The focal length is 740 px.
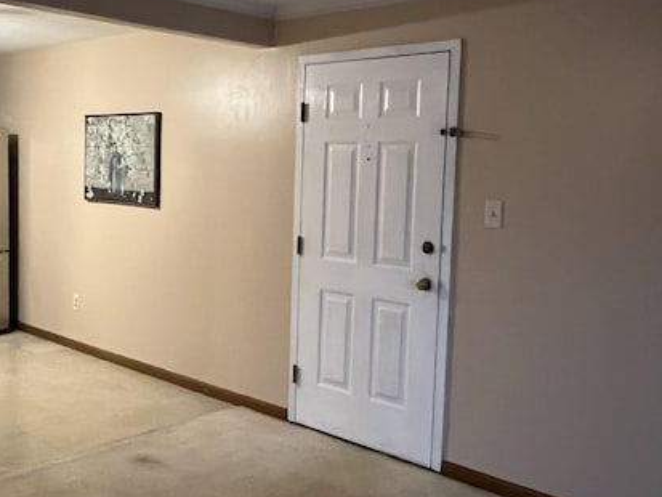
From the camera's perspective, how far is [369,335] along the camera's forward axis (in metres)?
3.78

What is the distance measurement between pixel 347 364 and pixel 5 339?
324cm

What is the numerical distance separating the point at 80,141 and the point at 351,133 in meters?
2.50

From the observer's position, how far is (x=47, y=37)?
5.03 m

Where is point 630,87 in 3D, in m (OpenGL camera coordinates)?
(1.15, 0.62, -2.90)

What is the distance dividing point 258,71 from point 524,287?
191 cm

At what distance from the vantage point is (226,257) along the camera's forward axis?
440cm

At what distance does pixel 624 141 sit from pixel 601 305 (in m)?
0.65

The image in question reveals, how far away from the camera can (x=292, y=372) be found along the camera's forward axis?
411 centimetres

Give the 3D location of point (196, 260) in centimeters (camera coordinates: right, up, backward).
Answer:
(-84, -7, -459)

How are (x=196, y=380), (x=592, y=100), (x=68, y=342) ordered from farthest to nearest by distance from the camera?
(x=68, y=342) → (x=196, y=380) → (x=592, y=100)

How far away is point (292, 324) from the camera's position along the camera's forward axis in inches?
161

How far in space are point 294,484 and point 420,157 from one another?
62.7 inches

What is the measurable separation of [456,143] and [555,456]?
1396mm

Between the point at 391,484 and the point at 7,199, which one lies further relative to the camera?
the point at 7,199

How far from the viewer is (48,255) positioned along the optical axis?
18.6ft

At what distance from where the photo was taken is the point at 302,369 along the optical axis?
4068 millimetres

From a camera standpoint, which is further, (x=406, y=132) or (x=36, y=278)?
(x=36, y=278)

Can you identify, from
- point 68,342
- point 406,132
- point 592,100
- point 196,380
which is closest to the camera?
point 592,100

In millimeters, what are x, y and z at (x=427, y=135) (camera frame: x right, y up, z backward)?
(446, 528, -3461)

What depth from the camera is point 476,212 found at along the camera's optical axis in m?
3.36

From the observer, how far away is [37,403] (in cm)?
427
